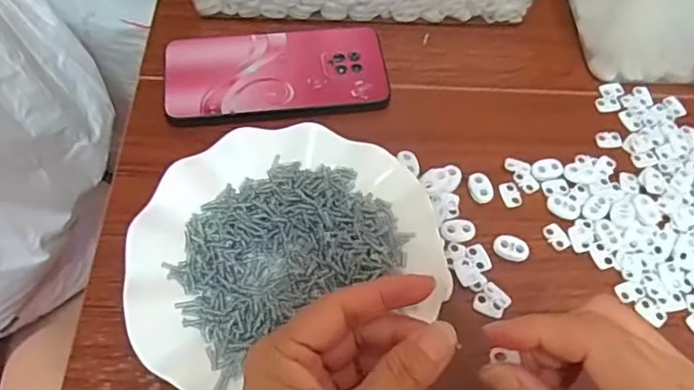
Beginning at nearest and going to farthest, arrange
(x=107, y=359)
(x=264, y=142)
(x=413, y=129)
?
(x=107, y=359), (x=264, y=142), (x=413, y=129)

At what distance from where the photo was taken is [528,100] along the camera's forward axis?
444 mm

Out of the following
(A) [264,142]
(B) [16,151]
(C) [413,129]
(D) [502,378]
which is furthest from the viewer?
(B) [16,151]

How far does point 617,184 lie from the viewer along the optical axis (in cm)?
40.2

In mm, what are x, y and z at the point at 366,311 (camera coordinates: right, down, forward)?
(9, 53, 258)

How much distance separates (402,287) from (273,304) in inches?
4.15

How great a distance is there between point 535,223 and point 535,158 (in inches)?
2.08

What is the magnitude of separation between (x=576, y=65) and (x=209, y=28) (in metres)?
0.299

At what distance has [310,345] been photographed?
0.817ft

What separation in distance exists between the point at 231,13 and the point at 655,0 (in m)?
0.329

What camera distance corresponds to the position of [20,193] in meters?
0.625

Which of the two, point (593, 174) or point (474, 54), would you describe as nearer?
point (593, 174)

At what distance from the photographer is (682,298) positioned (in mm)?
361

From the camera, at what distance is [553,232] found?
15.03 inches

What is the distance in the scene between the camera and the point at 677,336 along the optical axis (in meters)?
0.349

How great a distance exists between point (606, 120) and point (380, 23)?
0.632 feet

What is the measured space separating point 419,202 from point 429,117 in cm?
9.6

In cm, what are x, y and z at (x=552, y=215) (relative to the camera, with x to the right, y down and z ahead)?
(14.0, 1.4, 38.8)

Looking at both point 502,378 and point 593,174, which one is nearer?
point 502,378

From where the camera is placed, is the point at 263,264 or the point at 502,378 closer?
the point at 502,378

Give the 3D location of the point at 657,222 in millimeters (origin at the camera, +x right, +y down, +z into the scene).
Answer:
(209, 18, 385)

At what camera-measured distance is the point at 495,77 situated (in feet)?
1.491

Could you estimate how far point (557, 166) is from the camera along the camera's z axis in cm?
40.4
